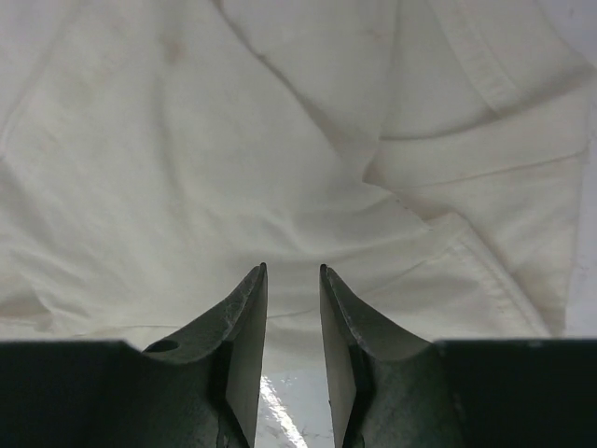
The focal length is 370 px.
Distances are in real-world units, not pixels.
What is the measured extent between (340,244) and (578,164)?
101mm

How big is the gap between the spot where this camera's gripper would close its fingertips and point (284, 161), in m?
0.053

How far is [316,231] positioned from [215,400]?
0.127 meters

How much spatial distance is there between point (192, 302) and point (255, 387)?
119 millimetres

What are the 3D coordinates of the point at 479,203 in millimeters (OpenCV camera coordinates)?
(78, -9, 155)

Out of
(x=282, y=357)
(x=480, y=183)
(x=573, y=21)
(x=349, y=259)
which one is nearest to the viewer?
(x=573, y=21)

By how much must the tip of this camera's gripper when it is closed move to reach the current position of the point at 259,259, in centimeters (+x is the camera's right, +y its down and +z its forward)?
(-1.8, -0.2, 4.4)

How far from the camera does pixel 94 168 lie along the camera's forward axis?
192 millimetres

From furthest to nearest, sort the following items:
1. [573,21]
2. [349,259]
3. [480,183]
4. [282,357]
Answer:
[282,357] > [349,259] > [480,183] > [573,21]

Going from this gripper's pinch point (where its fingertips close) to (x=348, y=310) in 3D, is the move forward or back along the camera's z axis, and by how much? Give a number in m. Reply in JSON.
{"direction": "back", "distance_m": 0.052}

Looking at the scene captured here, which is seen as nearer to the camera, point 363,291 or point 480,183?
point 480,183

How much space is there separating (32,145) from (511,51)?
9.09 inches

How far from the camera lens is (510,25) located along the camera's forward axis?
0.127 m

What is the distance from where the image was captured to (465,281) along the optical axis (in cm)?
17.1

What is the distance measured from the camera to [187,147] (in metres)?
0.175

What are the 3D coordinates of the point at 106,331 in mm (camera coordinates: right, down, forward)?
(-128, 72, 243)

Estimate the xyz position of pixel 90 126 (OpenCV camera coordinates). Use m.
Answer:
(-0.104, -0.050, 0.182)

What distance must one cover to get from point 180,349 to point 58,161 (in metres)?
0.175

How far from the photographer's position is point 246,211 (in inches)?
7.17

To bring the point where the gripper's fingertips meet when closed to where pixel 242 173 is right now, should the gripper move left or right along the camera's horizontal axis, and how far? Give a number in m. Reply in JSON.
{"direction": "left", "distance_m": 0.024}

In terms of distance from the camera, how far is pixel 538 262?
0.524 ft

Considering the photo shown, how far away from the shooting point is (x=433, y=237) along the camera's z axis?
166 mm

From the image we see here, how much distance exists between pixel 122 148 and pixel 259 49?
87 millimetres

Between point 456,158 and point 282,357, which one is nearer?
point 456,158

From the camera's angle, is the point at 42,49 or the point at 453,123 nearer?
the point at 453,123

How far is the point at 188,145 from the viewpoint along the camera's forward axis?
0.174 meters

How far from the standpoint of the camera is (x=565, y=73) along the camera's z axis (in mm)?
129
